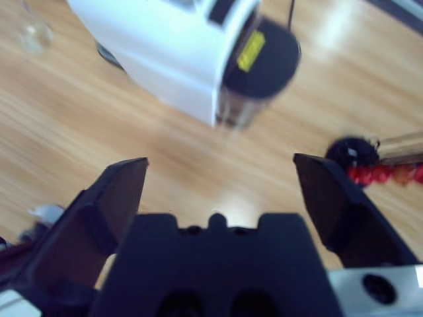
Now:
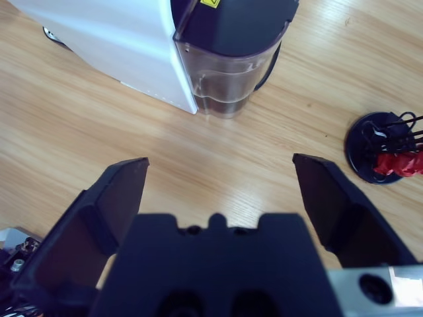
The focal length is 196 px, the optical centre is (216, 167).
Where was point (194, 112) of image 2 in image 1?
[213, 126]
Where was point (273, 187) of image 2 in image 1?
[269, 188]
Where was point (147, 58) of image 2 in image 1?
[193, 90]
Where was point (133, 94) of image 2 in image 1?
[165, 107]
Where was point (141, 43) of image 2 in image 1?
[194, 82]
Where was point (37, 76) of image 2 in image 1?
[86, 84]
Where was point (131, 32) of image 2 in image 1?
[189, 75]
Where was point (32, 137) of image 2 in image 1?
[79, 133]
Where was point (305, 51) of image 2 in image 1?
[299, 85]
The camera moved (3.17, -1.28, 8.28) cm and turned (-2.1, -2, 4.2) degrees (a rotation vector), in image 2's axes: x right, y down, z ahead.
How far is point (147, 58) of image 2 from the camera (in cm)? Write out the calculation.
Same point in image 1: (193, 90)
Lens distortion: small
Without the rotation = (193, 90) rotated by (2.1, 2, -4.2) degrees = (194, 84)
Shift in x = 194 - 147 = 47 px
Pixels from centre = 194 - 216 = -22 px
Depth = (focal length * move right - pixels from centre * move ahead) / shift = (196 * 3.17 - (-22) * 8.28) / 47 = (621.32 - (-182.16)) / 47 = 803.48 / 47 = 17.1 cm
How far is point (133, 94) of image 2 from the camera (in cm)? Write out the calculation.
Same point in image 1: (165, 107)
Lens distortion: small
Without the rotation = (165, 107) rotated by (2.1, 2, -4.2) degrees = (167, 103)
Shift in x = 167 - 133 = 34 px
Pixels from centre = 167 - 216 = -49 px
Depth = (focal length * move right - pixels from centre * move ahead) / shift = (196 * 3.17 - (-49) * 8.28) / 34 = (621.32 - (-405.72)) / 34 = 1027.04 / 34 = 30.2 cm
